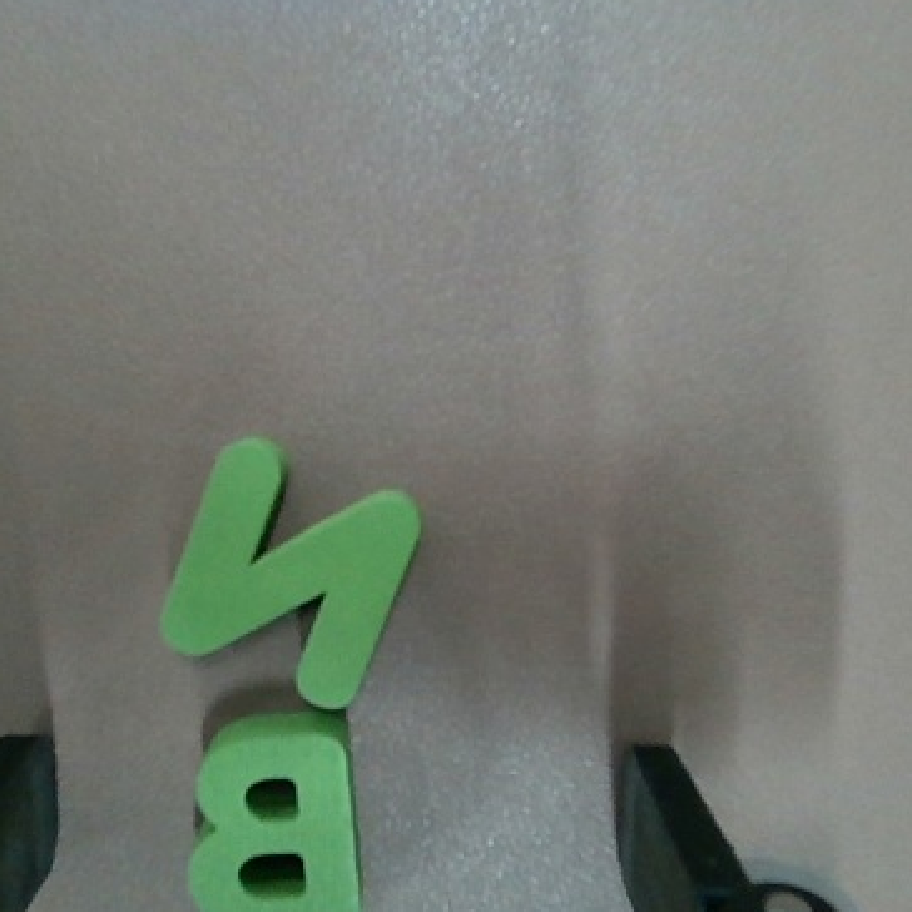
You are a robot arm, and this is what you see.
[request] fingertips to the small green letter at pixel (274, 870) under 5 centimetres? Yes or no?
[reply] yes
